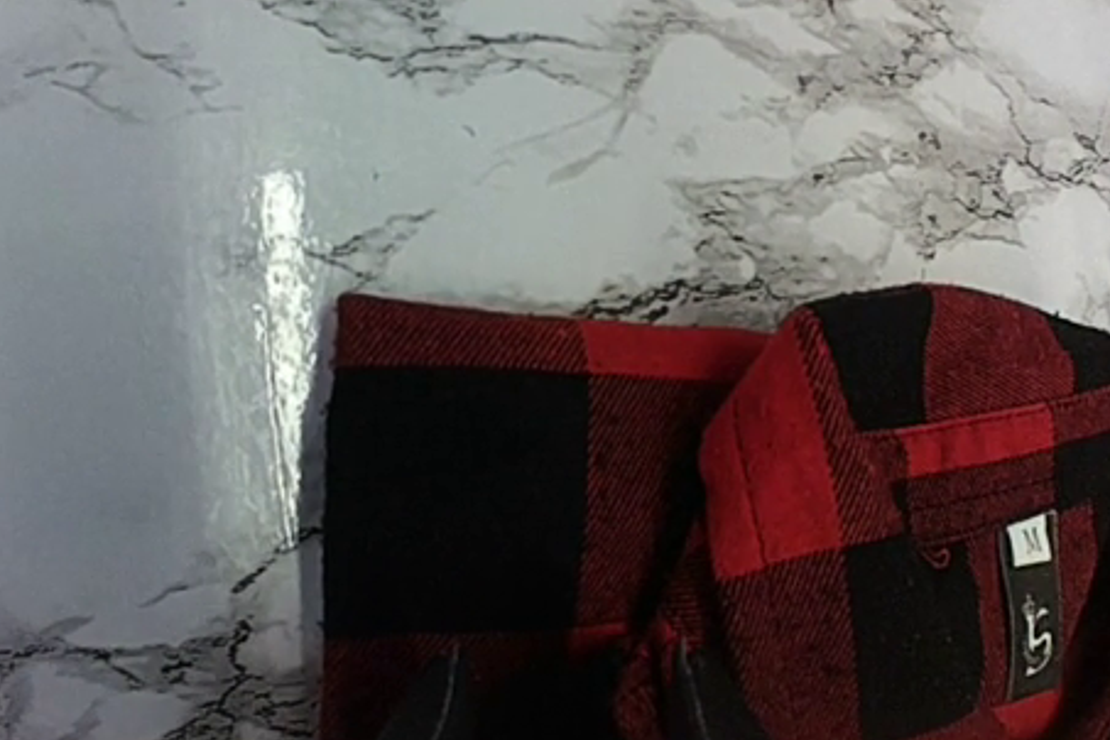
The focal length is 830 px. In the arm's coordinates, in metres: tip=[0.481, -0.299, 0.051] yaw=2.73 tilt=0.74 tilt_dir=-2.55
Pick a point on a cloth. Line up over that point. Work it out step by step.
Cloth: at (562, 498)
Going straight down, the gripper lands at: (512, 648)
Error right in the image ≈ 0.009 m
Error up in the image ≈ 0.022 m
Image right, in the arm's axes = (cos(yaw), sin(yaw)) = (cos(2.73), sin(2.73)) = (-0.916, 0.400)
Image up, in the arm's axes = (-sin(yaw), cos(yaw)) = (-0.400, -0.916)
Move = error right · image right + error up · image up = 0.009 · (-0.916, 0.400) + 0.022 · (-0.400, -0.916) = (-0.017, -0.017) m
New position = tip + move = (0.481, -0.299) + (-0.017, -0.017) = (0.464, -0.316) m
Length of the move = √((-0.017)² + (-0.017)²) = 0.024 m
Lined up already (within 0.02 m)? 0.024 ≥ 0.02, so no
